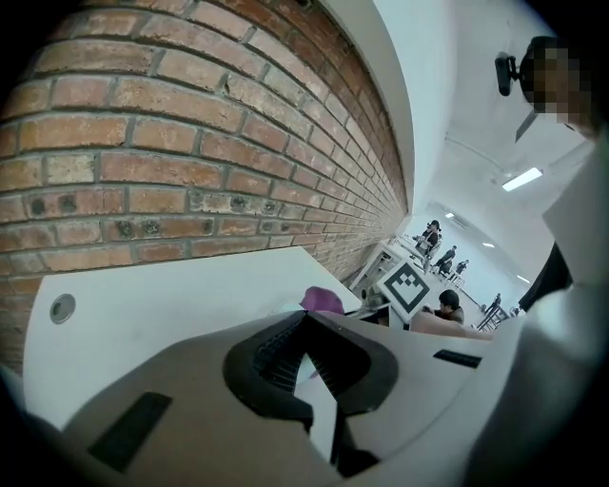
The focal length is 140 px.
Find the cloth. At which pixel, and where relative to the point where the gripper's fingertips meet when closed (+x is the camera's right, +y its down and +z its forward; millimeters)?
(324, 299), offset (27, 42, 118)

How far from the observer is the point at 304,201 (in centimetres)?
48.3

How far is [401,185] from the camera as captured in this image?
4.222 feet

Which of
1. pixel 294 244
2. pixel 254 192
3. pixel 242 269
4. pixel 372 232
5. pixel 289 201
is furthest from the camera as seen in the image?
pixel 372 232

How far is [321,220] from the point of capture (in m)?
0.627

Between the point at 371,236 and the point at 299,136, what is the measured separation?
4.835 feet

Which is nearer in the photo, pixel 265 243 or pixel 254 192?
pixel 254 192

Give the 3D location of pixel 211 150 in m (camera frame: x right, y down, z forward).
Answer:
(-0.173, -0.174, 0.219)

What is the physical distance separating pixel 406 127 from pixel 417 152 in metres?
0.260

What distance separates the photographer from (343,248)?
3.570 ft

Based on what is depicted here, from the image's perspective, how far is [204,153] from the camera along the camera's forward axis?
0.213 metres

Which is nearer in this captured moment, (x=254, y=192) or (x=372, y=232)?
(x=254, y=192)

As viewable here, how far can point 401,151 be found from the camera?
69.6cm

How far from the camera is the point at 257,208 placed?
372mm

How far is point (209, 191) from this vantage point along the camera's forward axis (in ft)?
0.861

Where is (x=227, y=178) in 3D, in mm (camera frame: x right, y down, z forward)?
(-161, -138, 274)

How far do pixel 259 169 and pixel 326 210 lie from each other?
1.213 feet

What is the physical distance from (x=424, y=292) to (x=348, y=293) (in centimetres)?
36.1
